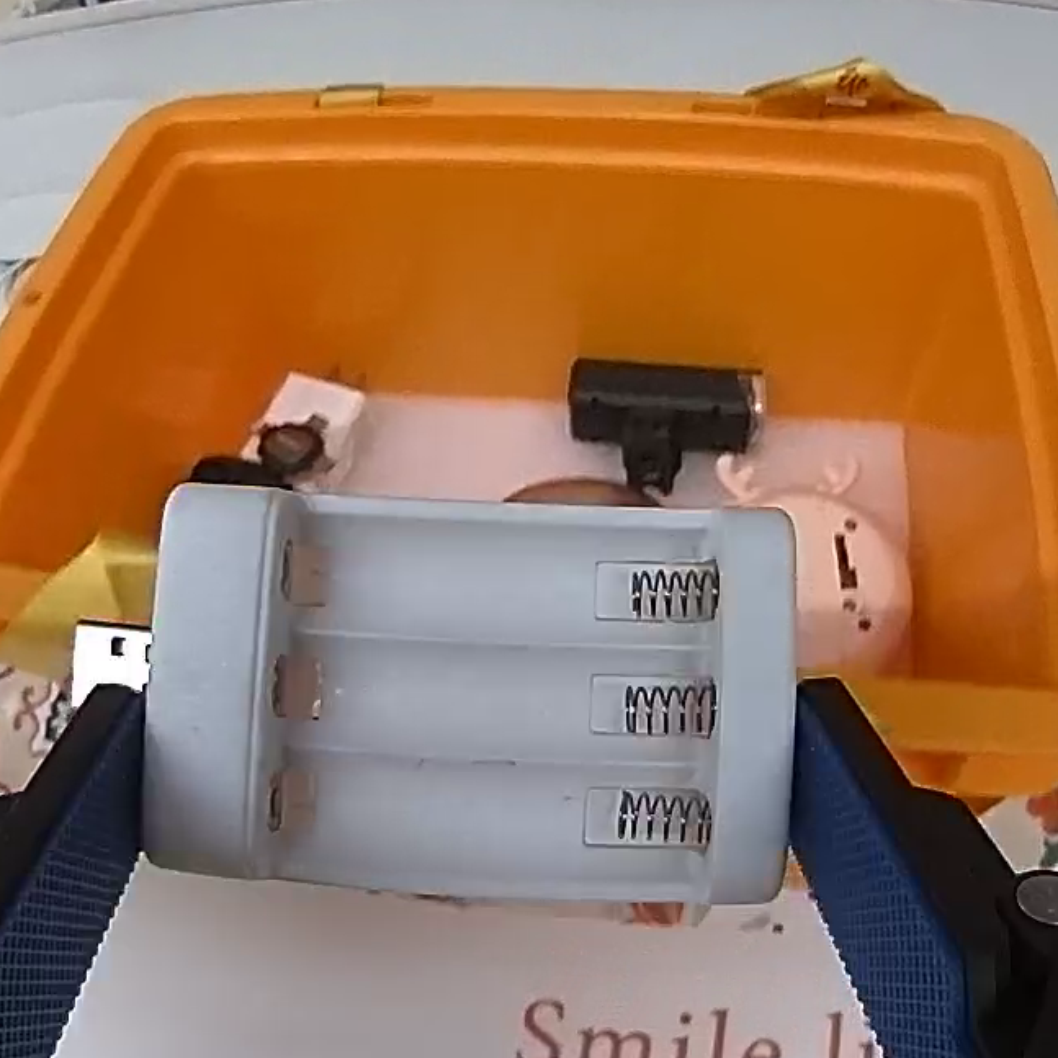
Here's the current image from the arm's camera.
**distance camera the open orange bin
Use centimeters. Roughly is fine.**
31 centimetres

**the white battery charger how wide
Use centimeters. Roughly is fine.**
5 centimetres

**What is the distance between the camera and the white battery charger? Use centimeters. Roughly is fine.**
11 centimetres

